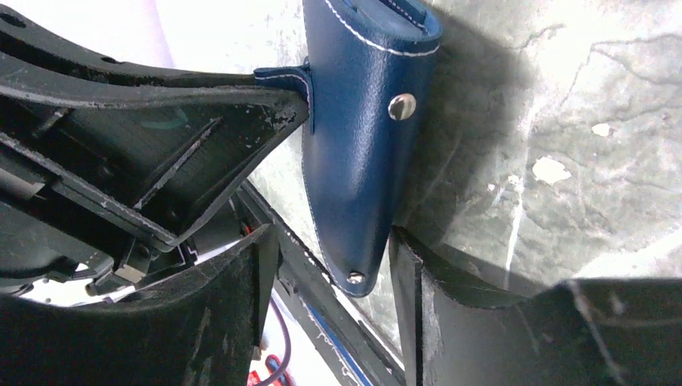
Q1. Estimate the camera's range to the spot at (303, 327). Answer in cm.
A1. Around 34.5 cm

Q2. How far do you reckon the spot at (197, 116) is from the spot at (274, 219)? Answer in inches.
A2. Around 7.7 in

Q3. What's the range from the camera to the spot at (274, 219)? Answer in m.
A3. Around 0.322 m

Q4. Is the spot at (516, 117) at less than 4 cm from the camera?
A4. Nope

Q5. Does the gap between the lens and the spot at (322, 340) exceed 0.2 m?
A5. Yep

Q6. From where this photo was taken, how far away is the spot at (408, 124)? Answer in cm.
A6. Around 9.7 cm

